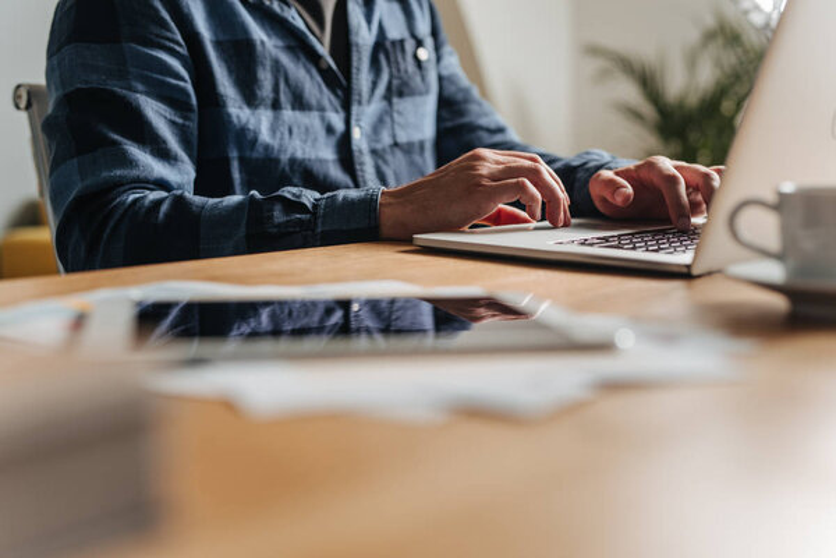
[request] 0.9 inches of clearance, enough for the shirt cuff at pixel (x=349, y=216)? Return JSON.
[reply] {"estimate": false}
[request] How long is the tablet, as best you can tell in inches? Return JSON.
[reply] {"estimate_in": 10.6}
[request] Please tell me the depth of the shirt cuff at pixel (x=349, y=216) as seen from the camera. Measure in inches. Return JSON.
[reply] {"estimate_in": 40.7}
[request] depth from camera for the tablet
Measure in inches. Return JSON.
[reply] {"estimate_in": 26.1}
